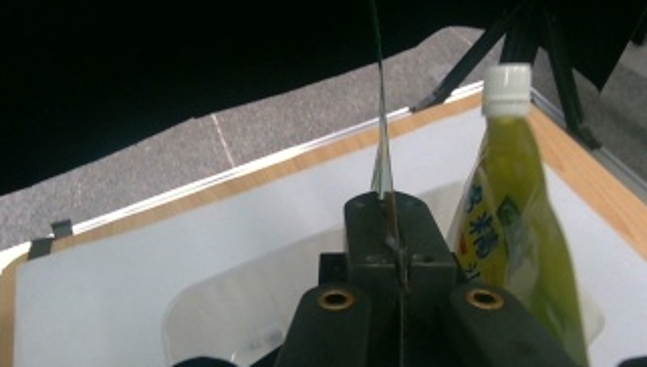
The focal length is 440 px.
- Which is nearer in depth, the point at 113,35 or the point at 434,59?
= point at 113,35
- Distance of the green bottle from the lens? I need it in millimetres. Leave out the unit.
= 183
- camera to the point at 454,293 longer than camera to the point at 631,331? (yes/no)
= No
